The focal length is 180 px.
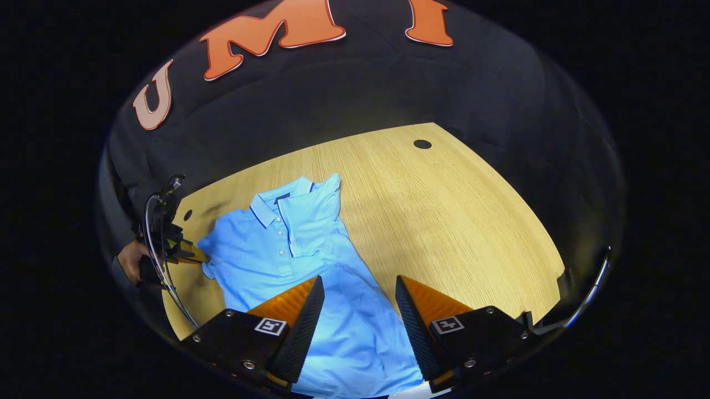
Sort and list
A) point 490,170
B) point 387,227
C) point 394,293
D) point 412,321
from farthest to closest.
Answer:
point 490,170 → point 387,227 → point 394,293 → point 412,321

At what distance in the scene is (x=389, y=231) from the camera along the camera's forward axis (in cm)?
28.9

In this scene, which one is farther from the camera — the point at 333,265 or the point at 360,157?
the point at 360,157

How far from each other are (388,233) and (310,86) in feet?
1.356

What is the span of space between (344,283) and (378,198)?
0.189 metres

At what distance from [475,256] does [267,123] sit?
57.9 centimetres

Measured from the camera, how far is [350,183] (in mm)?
386

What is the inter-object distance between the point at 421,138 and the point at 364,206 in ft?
1.073

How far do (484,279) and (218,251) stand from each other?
0.521 meters

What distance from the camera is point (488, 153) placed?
51.8 cm

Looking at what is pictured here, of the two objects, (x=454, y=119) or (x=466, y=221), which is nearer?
(x=466, y=221)

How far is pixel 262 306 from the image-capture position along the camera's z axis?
0.084 meters

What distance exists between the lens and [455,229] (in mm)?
270

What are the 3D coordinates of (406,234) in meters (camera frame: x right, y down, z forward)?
(0.084, 0.056, 0.281)

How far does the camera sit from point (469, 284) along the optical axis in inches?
7.95

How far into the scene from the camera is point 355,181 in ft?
1.274

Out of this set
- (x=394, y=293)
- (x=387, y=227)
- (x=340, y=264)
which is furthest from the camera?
(x=387, y=227)

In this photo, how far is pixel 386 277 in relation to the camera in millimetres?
236

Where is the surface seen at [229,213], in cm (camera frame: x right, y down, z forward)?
(-31.7, 2.7, 36.7)

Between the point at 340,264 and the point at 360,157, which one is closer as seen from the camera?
the point at 340,264

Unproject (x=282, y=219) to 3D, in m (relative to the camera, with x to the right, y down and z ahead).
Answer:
(-0.145, 0.034, 0.329)

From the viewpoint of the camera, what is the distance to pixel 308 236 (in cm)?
29.1

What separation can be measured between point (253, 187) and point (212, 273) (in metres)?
0.286
